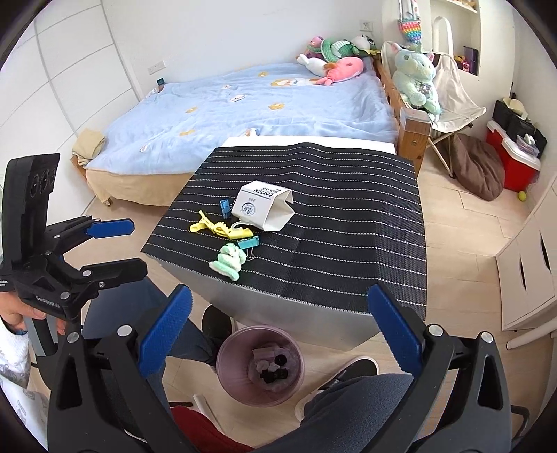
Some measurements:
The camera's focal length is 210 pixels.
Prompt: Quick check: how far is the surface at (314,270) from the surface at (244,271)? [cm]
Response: 8.5 cm

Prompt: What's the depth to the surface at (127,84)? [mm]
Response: 1481 mm

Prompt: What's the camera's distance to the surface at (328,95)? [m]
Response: 0.778 m

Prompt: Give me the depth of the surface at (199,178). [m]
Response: 0.409 m

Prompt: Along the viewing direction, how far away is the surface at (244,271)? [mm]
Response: 258 mm

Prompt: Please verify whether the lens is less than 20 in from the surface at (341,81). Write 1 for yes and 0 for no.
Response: 0

